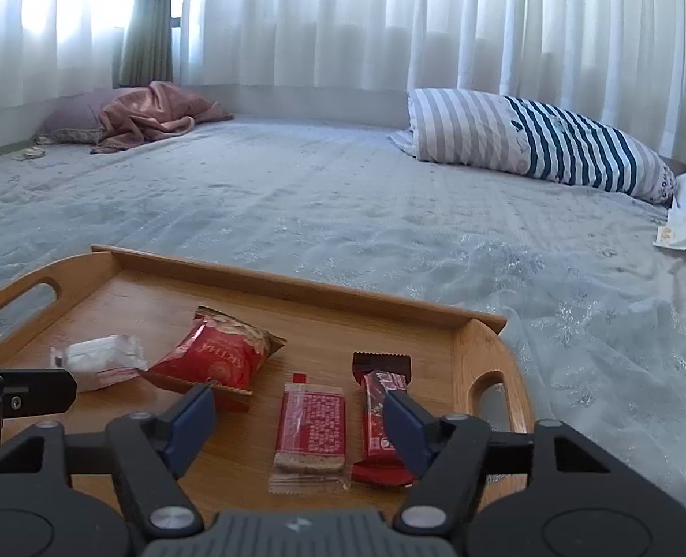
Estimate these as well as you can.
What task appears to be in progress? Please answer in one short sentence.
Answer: The gripper appears to be positioned to pick up one of the packaged items on the tray.
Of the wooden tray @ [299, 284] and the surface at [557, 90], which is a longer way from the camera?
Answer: the surface at [557, 90]
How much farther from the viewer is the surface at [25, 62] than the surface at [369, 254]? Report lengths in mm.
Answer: 458 mm
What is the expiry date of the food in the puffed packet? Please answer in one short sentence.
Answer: The expiry date cannot be determined from this photo.
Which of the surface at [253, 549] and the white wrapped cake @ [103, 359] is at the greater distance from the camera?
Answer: the white wrapped cake @ [103, 359]
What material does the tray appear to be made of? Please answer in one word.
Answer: Wood
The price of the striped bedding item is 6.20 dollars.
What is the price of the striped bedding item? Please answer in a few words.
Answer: 6.20 dollars
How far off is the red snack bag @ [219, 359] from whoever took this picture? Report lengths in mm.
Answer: 220 mm
